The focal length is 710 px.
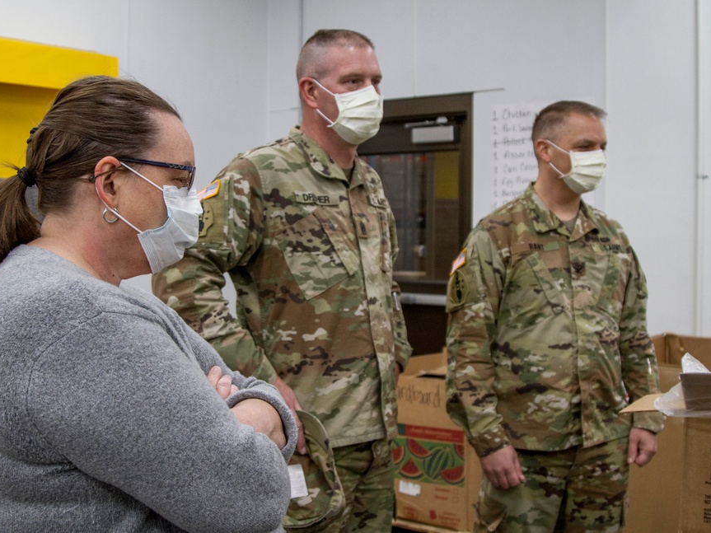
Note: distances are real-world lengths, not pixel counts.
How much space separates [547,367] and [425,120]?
257 cm

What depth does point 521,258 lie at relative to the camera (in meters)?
2.22

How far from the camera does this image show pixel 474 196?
4.17 metres

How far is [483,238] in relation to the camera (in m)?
2.25

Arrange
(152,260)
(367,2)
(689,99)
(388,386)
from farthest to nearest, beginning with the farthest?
(367,2)
(689,99)
(388,386)
(152,260)

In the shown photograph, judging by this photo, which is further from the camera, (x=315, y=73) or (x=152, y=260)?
(x=315, y=73)

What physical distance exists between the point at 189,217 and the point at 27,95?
9.97 feet

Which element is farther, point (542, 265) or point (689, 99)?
point (689, 99)

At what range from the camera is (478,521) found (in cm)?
228

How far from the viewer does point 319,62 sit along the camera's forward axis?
2134 millimetres

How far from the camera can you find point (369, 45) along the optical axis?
2.19 meters

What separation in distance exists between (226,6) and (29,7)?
1.43m

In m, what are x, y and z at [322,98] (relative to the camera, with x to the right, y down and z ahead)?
(-0.10, -0.50, 2.12)

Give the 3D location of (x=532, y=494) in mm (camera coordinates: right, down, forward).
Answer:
(532, 686, 2139)

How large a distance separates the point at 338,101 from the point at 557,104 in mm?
843

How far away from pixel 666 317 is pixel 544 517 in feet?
5.74

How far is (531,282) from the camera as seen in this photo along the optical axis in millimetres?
2202

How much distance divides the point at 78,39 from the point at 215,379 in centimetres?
327

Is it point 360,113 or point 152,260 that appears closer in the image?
point 152,260

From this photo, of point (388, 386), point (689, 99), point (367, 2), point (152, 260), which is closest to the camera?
point (152, 260)

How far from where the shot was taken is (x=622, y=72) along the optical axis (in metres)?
3.65

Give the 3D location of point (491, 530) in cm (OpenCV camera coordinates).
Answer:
(42, 82, 220)

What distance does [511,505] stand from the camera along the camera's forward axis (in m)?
2.16
